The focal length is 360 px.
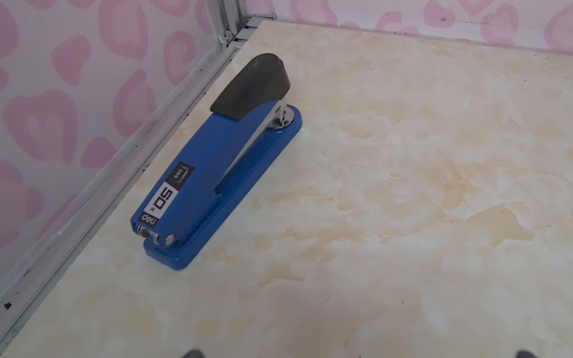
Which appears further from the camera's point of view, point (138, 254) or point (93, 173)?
point (93, 173)

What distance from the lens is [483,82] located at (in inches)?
12.54

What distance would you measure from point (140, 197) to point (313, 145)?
0.434ft

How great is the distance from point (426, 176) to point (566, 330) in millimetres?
125

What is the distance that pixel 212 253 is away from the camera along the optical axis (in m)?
0.253

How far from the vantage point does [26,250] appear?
33.5cm

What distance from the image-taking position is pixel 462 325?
19.2cm

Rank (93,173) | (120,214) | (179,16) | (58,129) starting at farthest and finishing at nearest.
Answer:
(179,16)
(93,173)
(58,129)
(120,214)

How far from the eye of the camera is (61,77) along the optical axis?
13.11 inches

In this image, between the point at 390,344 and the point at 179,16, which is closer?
the point at 390,344

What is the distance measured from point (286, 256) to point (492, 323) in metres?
0.128

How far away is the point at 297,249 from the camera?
0.796 ft

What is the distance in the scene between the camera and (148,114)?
0.424 metres

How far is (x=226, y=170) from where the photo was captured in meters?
0.260

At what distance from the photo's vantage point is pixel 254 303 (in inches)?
8.86

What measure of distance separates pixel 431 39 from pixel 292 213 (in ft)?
0.862

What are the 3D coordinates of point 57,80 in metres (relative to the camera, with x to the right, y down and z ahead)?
(-0.177, -0.076, 0.331)

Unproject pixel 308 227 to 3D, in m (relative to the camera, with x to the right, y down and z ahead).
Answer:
(0.017, 0.030, 0.251)

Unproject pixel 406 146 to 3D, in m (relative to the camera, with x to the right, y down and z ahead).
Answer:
(0.098, -0.025, 0.283)

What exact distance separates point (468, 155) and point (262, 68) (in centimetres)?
17.0

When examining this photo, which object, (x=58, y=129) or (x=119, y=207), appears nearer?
(x=119, y=207)

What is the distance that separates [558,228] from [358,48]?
25.5cm

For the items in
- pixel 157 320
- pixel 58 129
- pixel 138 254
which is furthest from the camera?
pixel 58 129
